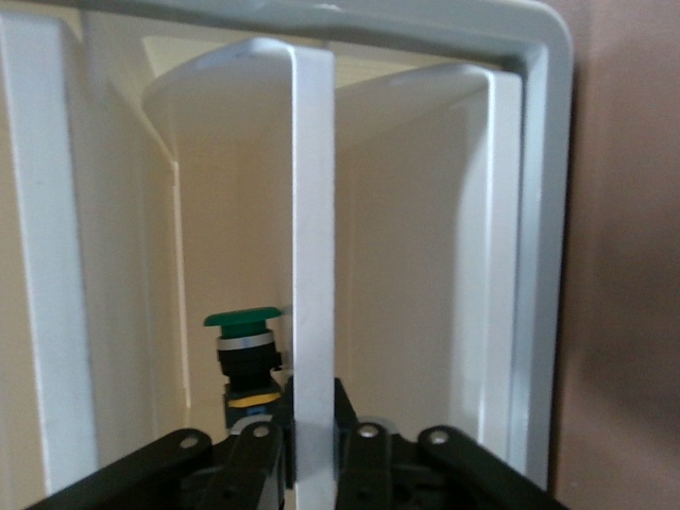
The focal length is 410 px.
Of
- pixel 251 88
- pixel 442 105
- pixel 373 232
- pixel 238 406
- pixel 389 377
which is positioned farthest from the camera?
pixel 373 232

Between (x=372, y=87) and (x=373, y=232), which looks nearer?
(x=372, y=87)

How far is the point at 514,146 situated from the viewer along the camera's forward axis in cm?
13.7

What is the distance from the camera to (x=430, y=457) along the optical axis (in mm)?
105

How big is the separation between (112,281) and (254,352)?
3.56 inches

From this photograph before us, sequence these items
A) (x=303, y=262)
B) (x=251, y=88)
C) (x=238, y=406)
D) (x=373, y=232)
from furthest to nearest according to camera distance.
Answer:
(x=373, y=232) → (x=238, y=406) → (x=251, y=88) → (x=303, y=262)

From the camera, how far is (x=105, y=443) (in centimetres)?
11.6

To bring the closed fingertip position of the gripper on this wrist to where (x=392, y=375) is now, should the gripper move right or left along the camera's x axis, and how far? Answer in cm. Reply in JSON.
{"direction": "right", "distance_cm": 3.8}

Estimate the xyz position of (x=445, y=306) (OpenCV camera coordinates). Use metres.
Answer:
(0.044, 0.020, 0.176)

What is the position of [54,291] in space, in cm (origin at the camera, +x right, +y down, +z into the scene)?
(-7.3, 0.8, 10.3)

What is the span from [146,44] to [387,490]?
0.15 meters

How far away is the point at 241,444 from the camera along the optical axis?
0.366ft

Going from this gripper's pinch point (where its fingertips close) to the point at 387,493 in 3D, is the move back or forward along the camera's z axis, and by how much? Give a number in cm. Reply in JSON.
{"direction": "back", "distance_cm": 7.7}

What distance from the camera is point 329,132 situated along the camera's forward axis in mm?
116

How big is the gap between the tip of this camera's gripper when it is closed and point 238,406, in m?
0.06

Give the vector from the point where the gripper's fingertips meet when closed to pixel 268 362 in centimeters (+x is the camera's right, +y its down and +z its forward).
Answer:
(-2.8, -0.9, 4.7)

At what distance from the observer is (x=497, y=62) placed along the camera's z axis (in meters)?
0.14

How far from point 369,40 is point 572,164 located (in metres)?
0.08

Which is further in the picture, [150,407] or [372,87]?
[150,407]

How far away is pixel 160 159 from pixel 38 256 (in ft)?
0.64

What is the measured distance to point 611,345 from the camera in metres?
0.13

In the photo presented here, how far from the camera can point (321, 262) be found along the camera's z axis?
0.395 ft

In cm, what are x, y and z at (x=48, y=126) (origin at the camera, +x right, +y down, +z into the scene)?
(-7.1, -3.2, 9.9)

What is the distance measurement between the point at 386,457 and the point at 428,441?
0.043 ft

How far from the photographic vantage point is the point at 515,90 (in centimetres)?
13.4

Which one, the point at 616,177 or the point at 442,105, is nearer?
the point at 616,177

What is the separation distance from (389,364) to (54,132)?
19.0 centimetres
